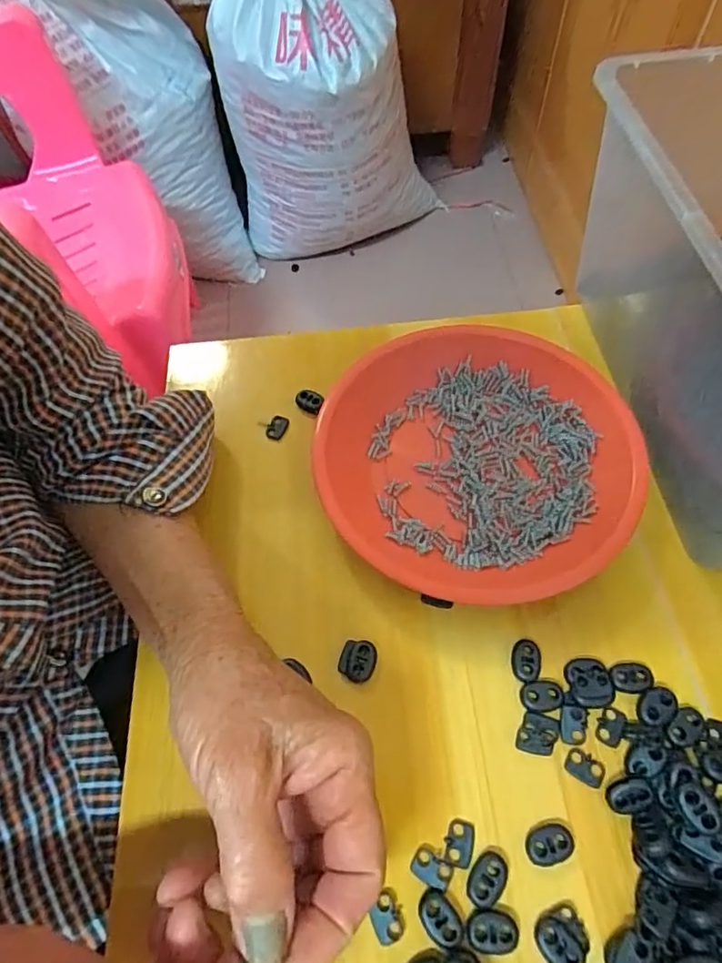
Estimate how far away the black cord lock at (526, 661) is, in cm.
29.3
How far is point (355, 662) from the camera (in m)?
0.294
